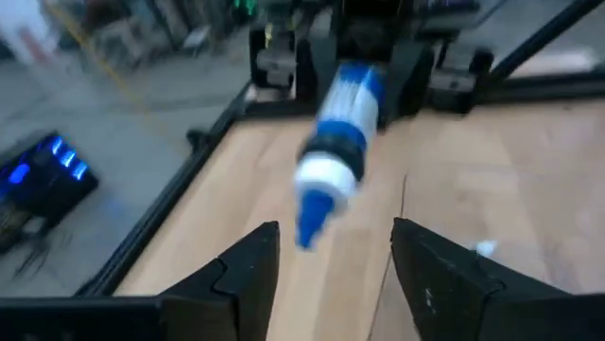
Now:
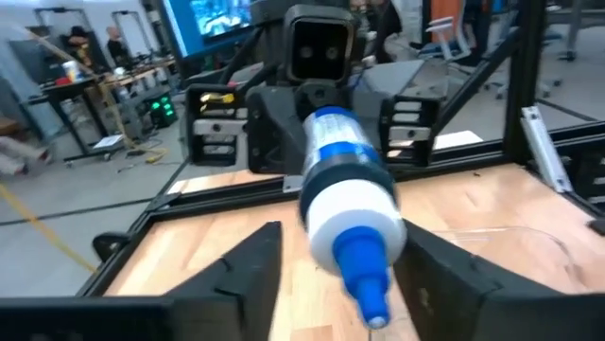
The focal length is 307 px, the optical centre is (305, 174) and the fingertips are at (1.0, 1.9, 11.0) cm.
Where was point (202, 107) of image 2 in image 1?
[266, 42]
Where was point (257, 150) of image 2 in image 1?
[304, 87]
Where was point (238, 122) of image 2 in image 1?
[292, 63]
